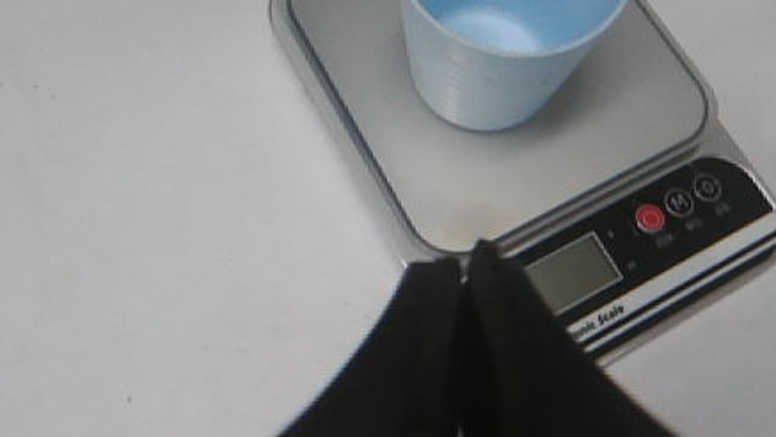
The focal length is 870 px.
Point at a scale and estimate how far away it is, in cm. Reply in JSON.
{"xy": [631, 208], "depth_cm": 34.8}
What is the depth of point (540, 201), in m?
0.33
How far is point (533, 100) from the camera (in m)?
0.30
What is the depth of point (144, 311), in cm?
33.0
